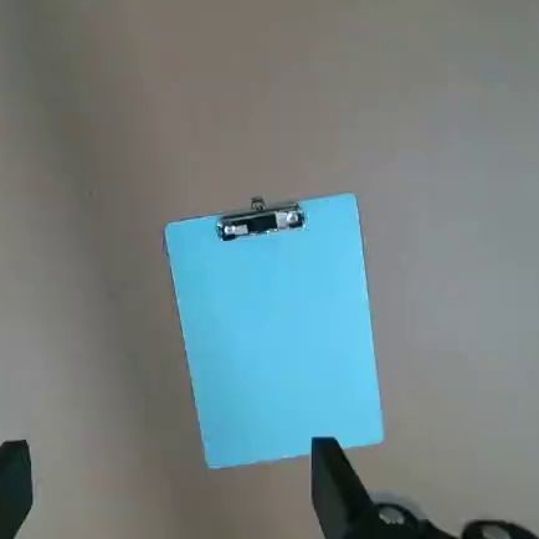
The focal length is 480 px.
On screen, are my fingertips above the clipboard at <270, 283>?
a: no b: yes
a
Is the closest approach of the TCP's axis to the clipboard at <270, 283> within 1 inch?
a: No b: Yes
a
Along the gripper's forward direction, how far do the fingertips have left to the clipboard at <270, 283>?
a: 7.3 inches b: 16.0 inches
b
